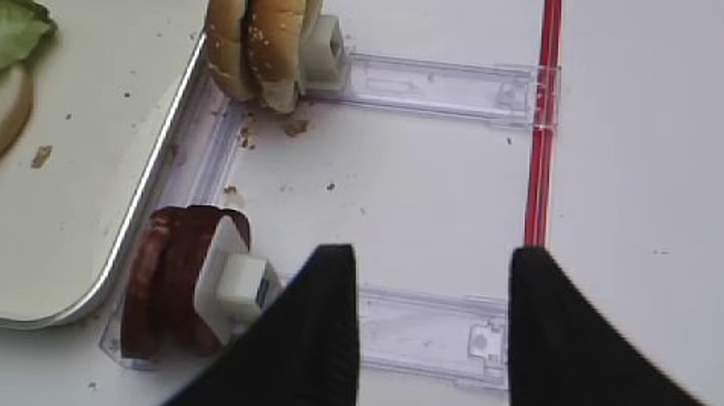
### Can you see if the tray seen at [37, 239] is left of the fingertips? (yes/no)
Yes.

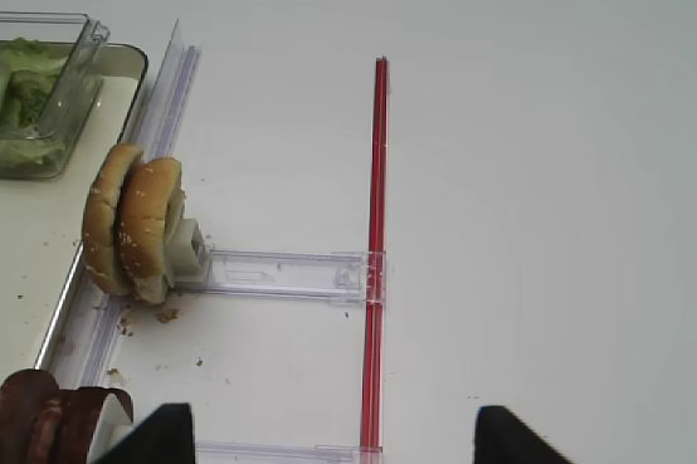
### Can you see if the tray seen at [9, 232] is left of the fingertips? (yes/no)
Yes.

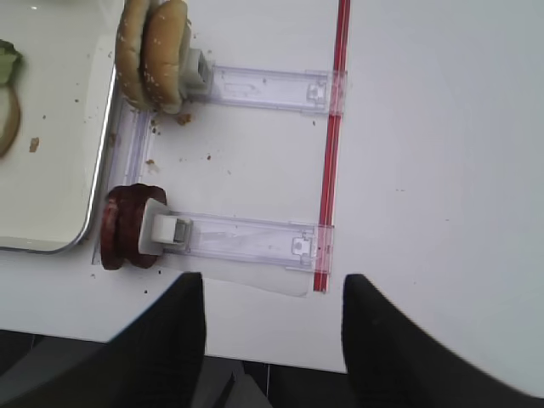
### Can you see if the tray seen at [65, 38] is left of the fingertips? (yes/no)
Yes.

